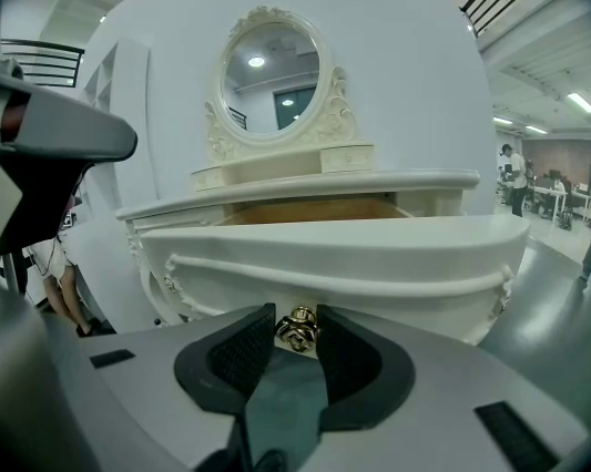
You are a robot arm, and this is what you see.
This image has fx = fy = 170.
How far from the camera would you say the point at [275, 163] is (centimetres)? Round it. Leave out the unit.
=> 57
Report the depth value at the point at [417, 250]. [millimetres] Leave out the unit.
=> 75
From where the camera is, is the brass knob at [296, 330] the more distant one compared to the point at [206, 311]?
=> nope
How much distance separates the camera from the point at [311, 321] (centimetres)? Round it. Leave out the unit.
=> 10
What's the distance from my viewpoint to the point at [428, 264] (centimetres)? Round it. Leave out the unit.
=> 7
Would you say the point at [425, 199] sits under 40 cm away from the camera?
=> yep
